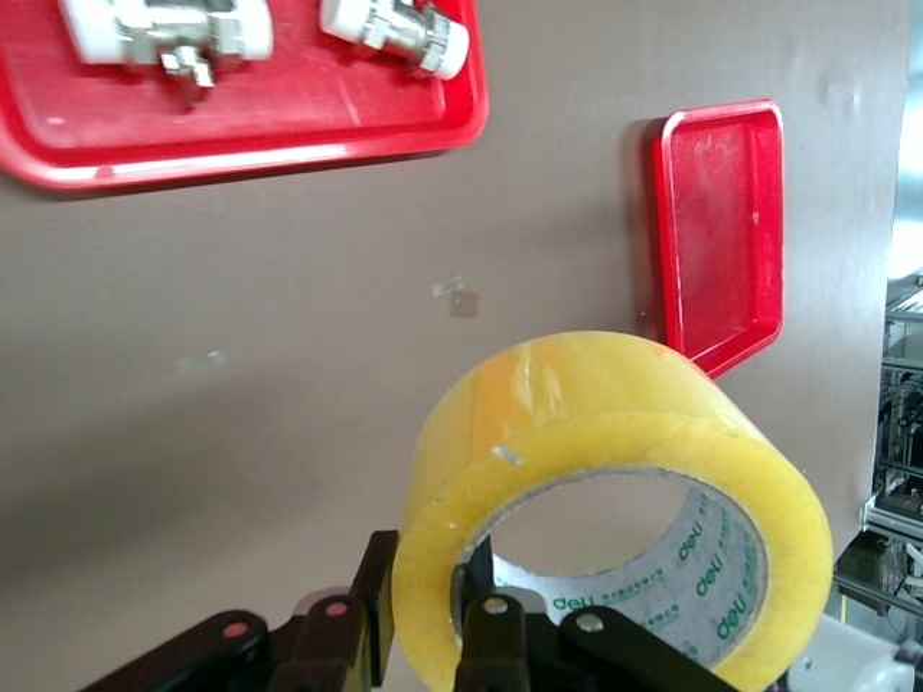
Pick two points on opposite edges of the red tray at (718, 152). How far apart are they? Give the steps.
True size ≈ 34.0 cm
Edges: (718, 107), (718, 375)
Size in the image = 375 − 107 = 268 px
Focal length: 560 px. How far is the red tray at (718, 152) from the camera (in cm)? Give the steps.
Depth = focal length × true size ÷ size in the image = 560 × 34.0 ÷ 268 = 71.0 cm
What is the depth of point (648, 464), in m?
0.123
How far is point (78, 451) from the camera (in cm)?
35.1
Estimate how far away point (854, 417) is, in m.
1.143
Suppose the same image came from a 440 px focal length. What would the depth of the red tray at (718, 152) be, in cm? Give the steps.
Depth = focal length × true size ÷ size in the image = 440 × 34.0 ÷ 268 = 55.8 cm
